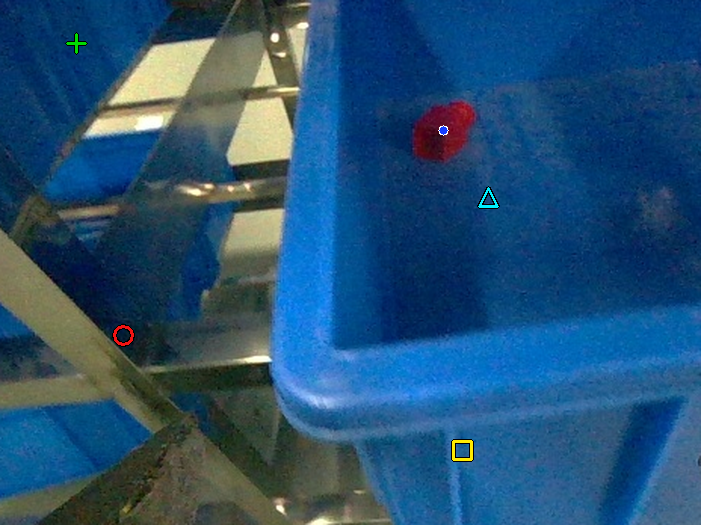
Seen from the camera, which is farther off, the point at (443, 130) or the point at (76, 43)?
the point at (76, 43)
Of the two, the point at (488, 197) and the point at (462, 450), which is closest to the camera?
the point at (462, 450)
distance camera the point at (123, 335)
39.9 centimetres
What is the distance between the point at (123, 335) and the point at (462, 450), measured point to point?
28.0 centimetres
